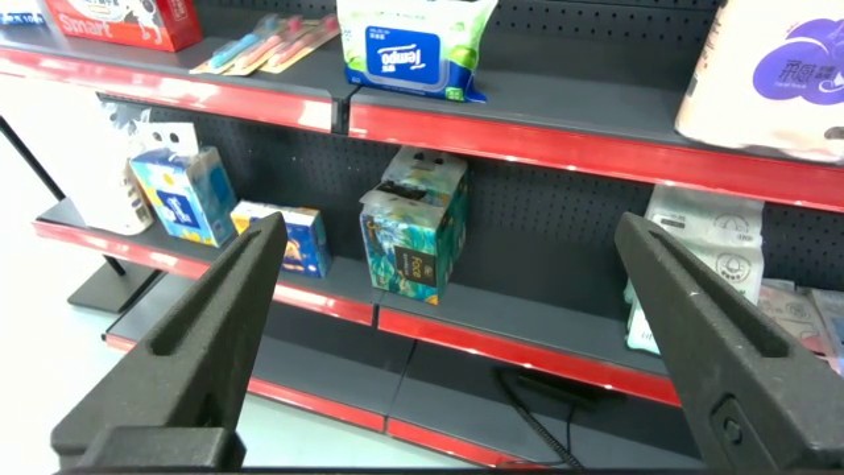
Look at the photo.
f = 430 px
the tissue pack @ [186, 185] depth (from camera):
74.7 cm.
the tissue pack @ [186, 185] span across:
14.3 cm.
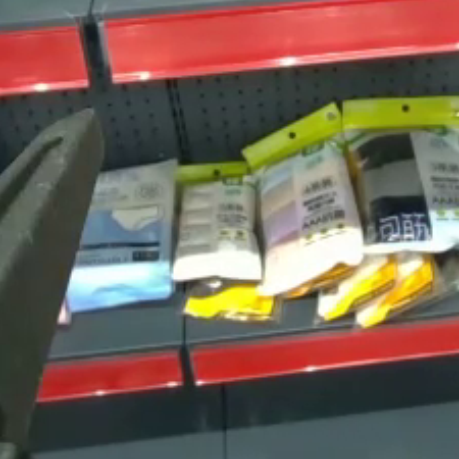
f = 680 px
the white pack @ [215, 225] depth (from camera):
77.4 cm.
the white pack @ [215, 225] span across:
8.6 cm.
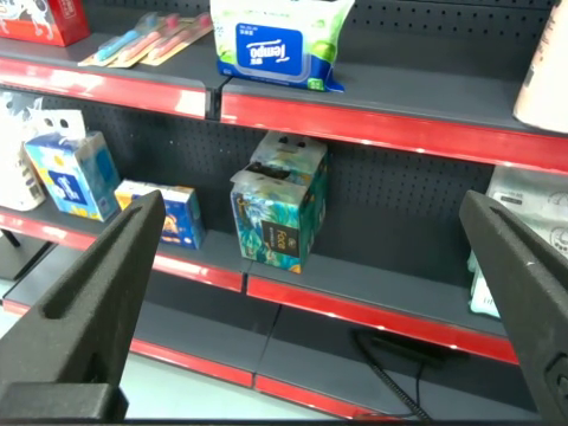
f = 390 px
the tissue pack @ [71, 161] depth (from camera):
74.1 cm.
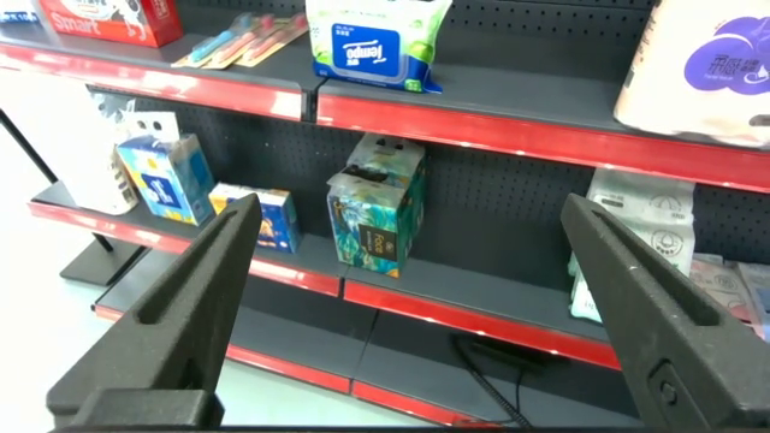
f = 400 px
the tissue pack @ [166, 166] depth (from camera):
74.3 cm.
